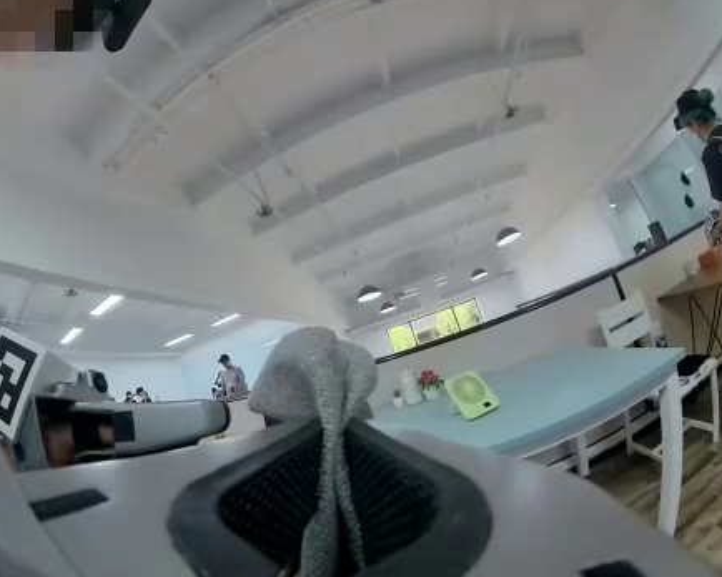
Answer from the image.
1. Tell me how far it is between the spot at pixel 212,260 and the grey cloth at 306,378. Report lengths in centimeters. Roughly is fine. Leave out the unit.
355
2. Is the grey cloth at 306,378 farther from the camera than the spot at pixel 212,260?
No.
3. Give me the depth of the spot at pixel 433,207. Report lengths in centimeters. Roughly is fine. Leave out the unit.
492
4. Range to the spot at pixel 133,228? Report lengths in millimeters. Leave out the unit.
1987
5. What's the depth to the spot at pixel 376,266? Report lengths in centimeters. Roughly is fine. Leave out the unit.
672
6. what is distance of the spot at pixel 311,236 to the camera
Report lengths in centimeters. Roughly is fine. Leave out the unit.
501
